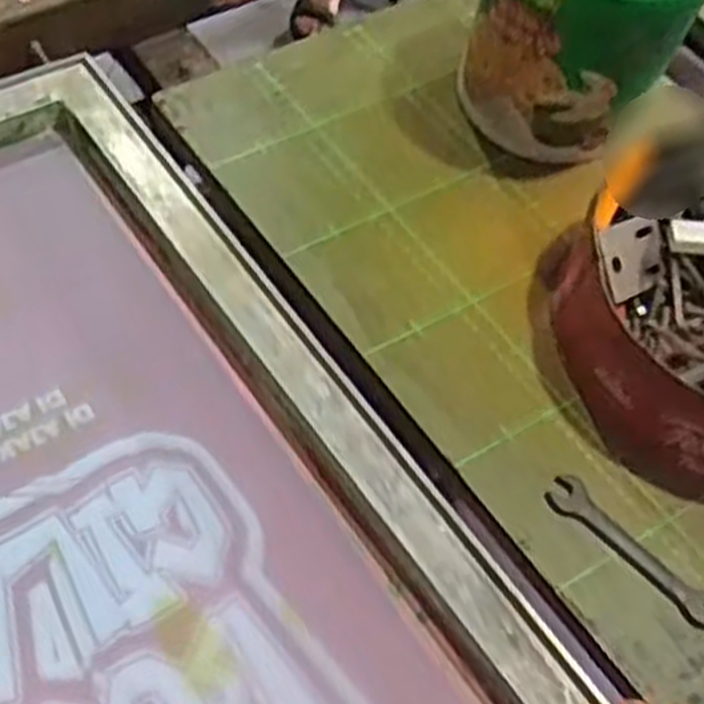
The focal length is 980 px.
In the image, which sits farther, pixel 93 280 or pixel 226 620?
pixel 93 280

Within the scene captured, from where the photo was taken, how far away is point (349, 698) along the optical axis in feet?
1.75

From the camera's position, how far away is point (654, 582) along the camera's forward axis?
2.021ft

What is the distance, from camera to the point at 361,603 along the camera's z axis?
22.39 inches

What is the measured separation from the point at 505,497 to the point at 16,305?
1.143 ft

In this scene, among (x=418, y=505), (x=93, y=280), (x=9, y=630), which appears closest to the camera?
(x=9, y=630)

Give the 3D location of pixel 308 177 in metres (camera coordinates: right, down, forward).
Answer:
(-0.036, -0.131, 0.779)

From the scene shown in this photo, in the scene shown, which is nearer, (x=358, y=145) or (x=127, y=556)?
(x=127, y=556)

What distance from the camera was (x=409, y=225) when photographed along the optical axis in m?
0.76

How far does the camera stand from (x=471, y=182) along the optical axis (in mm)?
804

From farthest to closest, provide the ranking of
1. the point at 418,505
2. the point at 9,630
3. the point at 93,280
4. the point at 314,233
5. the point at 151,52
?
the point at 151,52, the point at 314,233, the point at 93,280, the point at 418,505, the point at 9,630

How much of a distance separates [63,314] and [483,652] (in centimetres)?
34.9

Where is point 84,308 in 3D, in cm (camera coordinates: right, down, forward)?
(-18.1, -3.0, 65.6)

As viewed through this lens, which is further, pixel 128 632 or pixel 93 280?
pixel 93 280

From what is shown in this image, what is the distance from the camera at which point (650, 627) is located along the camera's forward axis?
1.955 ft

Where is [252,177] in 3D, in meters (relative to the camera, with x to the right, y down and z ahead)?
(-0.078, -0.131, 0.772)

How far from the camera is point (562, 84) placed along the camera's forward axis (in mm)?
766

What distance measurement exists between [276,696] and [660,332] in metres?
0.36

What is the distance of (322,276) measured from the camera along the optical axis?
2.367ft

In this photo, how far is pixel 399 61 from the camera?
874 mm

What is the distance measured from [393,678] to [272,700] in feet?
0.23

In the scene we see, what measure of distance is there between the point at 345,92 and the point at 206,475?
15.61 inches

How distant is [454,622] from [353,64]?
0.51 m
